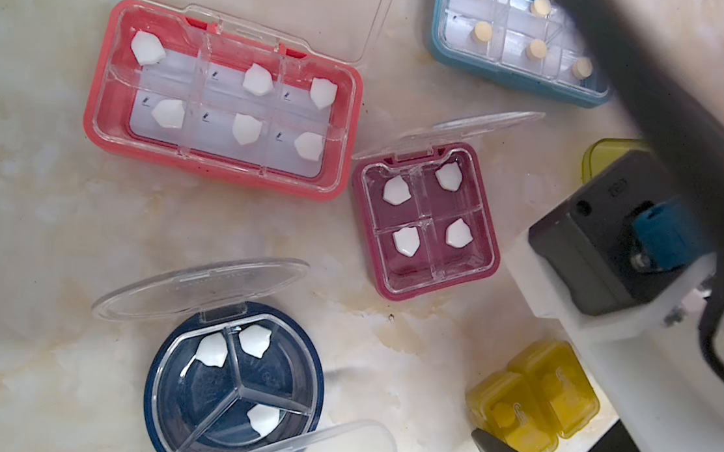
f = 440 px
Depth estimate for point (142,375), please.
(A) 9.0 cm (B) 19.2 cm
(B)
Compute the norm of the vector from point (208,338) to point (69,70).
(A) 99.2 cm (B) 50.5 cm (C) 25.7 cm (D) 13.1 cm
(D)
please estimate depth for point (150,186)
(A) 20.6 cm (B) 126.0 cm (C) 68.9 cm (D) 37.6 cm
(A)
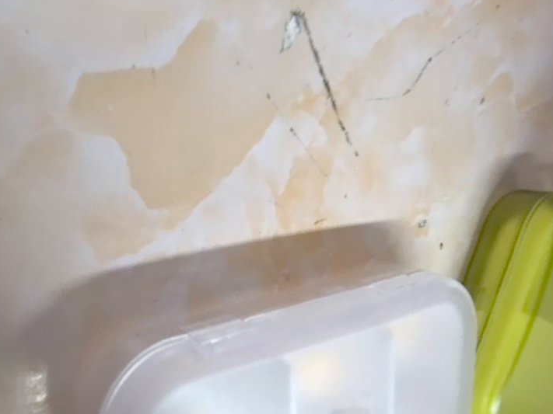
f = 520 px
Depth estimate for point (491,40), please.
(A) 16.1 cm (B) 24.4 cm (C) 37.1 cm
(A)
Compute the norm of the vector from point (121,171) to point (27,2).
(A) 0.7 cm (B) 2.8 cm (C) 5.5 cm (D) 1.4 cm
(B)
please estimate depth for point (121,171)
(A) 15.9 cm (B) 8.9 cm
(B)
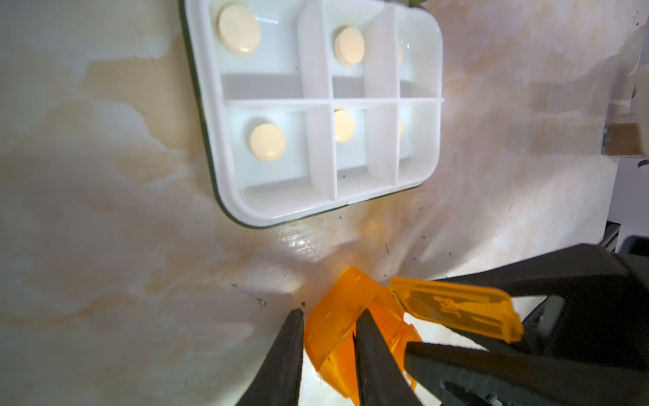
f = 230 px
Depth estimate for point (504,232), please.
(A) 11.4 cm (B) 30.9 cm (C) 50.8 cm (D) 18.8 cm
(D)
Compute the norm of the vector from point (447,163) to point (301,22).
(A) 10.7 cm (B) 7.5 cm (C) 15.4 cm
(A)
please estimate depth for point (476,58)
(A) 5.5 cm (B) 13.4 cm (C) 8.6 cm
(B)
